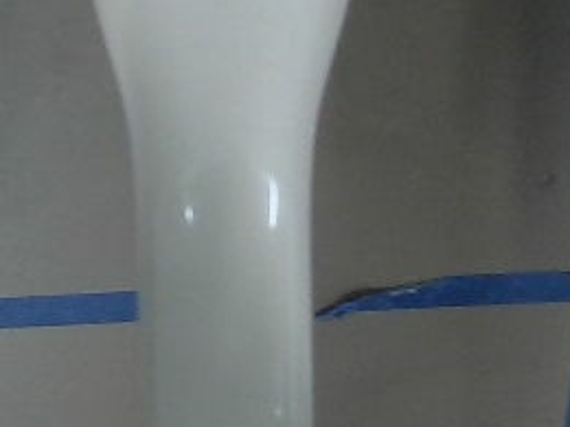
Question: How far are the surface at [371, 58] and the surface at [498, 368] from each other (meters)? Digits only.
Answer: 0.102

Question: What's the difference between how far the surface at [371, 58] is and how far the surface at [237, 108] is from the camera (meters)? Digits only.
Answer: 0.125

Question: I'd like to know which is nearer the camera: the surface at [402, 143] or the surface at [301, 336].
Answer: surface at [301, 336]

Question: What's the camera depth reading for the surface at [165, 250] (meters)? Digits only.
Answer: 0.137

Question: Quick one: depth of the surface at [553, 195] (meters)? Digits only.
Answer: 0.282

Question: please estimate depth for the surface at [498, 368]
In meters, please. Digits only.
Answer: 0.304

Question: Q: distance between the surface at [402, 143] and the surface at [165, 250] (meters)? Digits only.
Answer: 0.144

